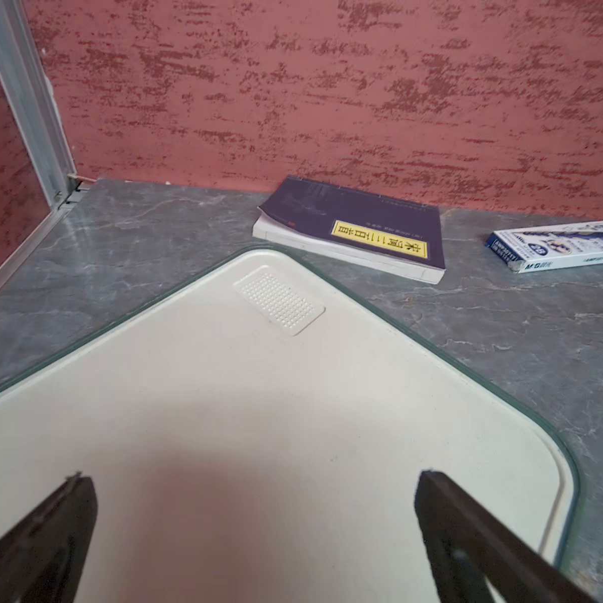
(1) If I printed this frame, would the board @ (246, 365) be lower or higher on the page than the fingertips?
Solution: The board @ (246, 365) is higher in the frame.
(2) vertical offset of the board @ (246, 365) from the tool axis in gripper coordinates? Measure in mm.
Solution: You'd move 60 mm down.
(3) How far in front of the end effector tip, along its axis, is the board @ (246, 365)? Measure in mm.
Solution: 133 mm in the pointing direction.
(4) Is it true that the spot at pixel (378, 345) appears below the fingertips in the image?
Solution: No.
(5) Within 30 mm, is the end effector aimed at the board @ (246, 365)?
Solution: No.
